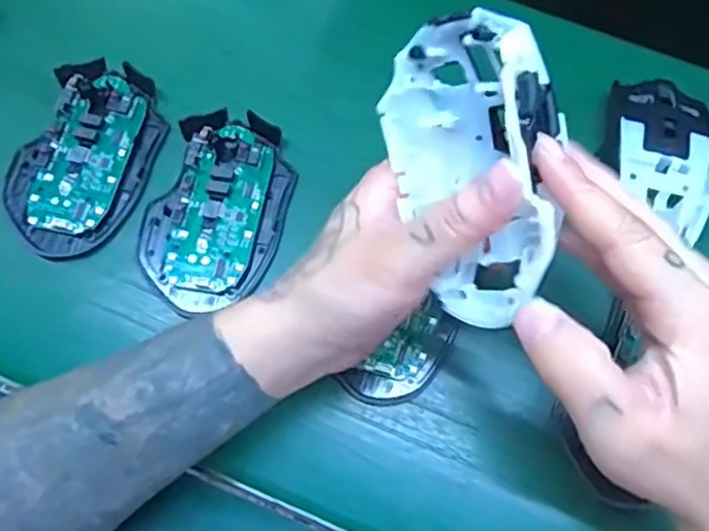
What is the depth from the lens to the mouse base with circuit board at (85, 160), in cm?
37.6
